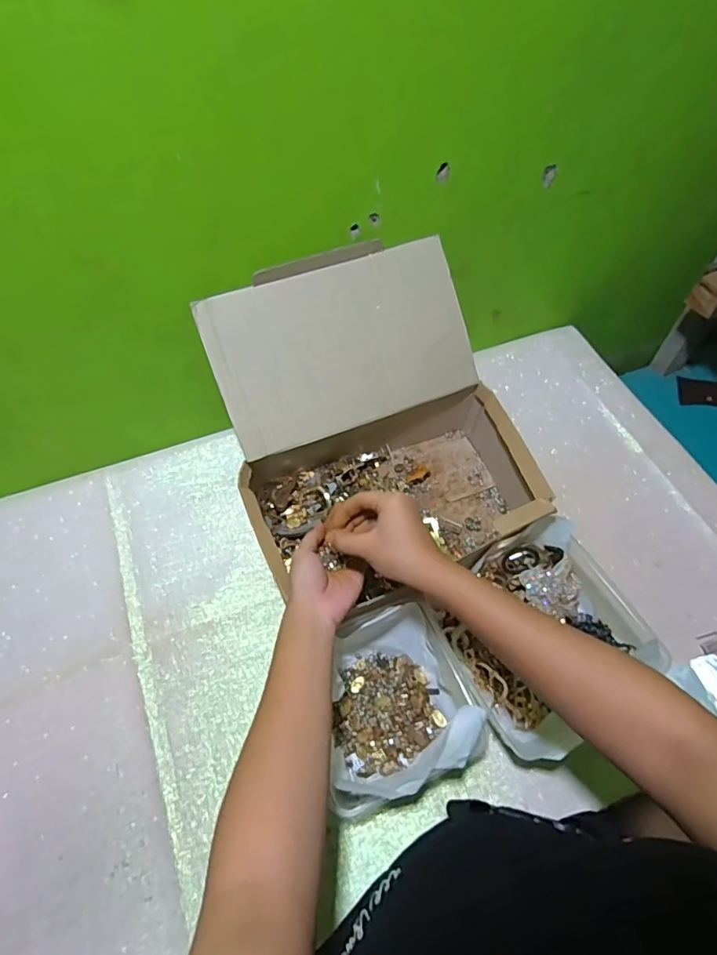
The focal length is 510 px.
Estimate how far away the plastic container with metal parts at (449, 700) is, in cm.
51.5
